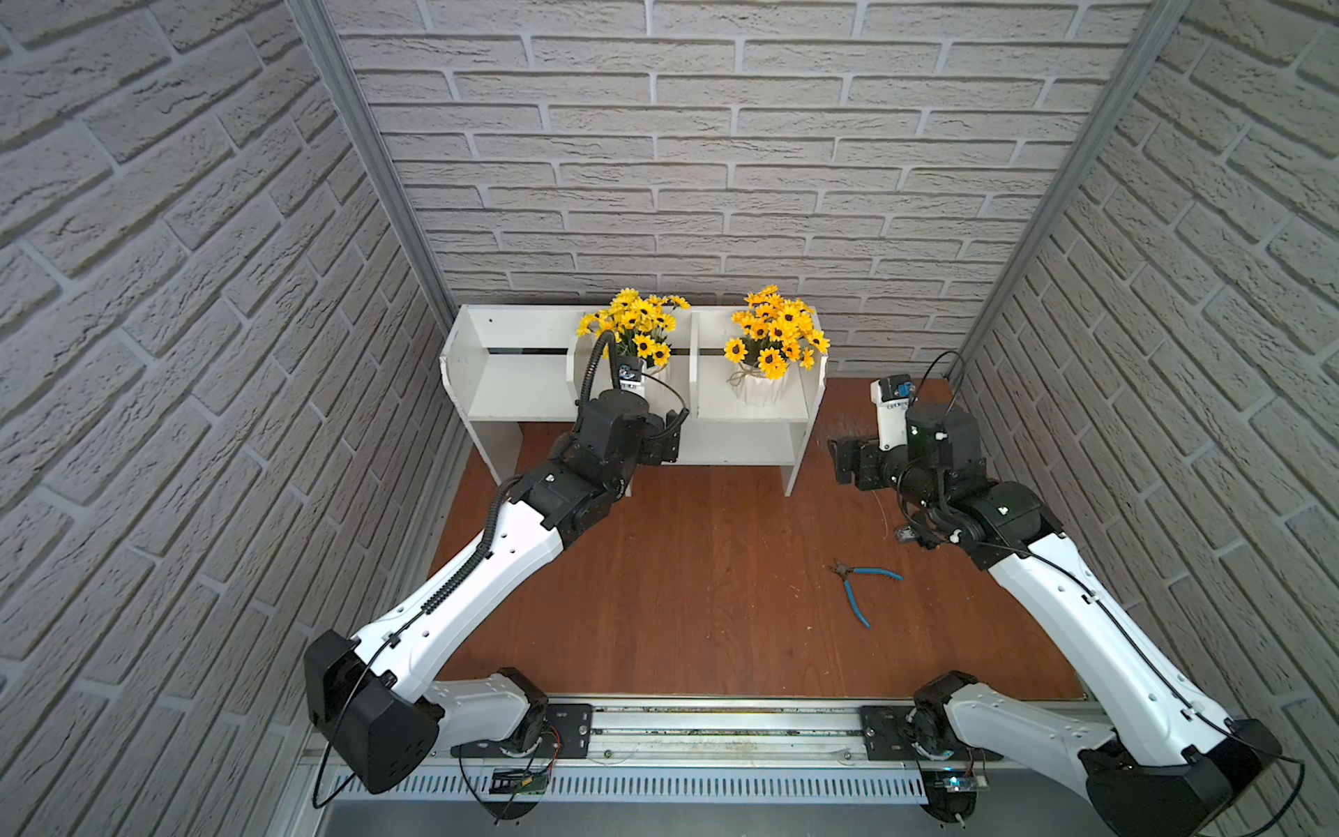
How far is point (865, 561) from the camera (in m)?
0.936
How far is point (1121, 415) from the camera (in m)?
0.786
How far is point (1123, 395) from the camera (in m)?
0.784
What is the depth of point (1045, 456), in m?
0.957
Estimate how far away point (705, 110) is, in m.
0.826
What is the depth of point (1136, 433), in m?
0.761
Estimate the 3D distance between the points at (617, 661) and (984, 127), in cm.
107.3
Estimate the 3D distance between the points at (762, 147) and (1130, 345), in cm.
66.1
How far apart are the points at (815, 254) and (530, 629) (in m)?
0.891
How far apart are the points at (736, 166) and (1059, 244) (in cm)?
61.5
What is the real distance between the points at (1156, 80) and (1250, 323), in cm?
40.5
